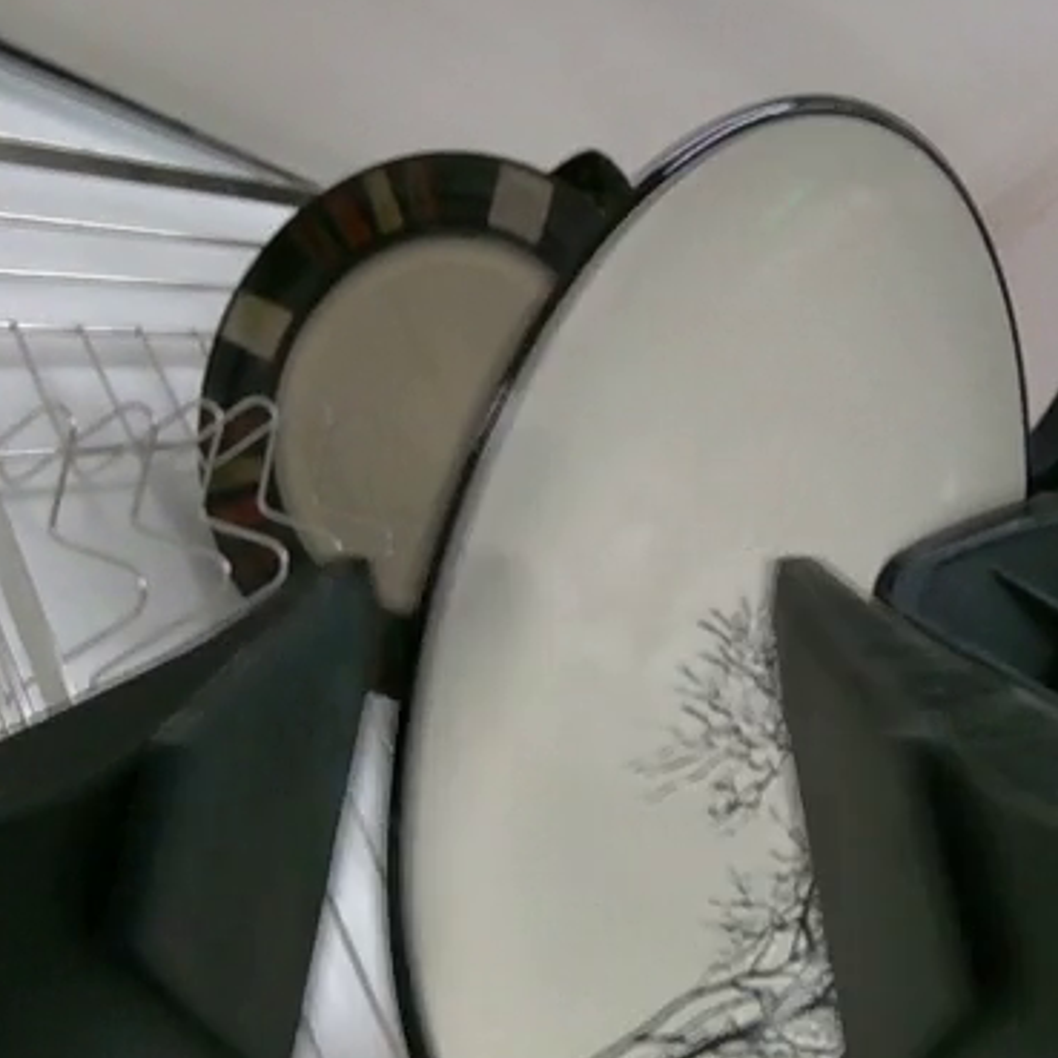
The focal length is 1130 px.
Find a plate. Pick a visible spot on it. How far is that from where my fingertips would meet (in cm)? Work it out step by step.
Where the fingertips would meet: at (568, 574), depth ≈ 14.9 cm
Plate: at (371, 328), depth ≈ 47.9 cm
Forward = object depth - fingertip depth = 47.9 - 14.9 = 33.0 cm
Right of the fingertips ≈ -9.7 cm
Down from the fingertips ≈ -6.9 cm
Straight-line distance = √(forward² + right² + down²) = √(33.0² + (-9.7)² + (-6.9)²) = 35.1 cm
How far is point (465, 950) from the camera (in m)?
0.169
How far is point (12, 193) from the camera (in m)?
0.528
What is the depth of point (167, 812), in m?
0.079
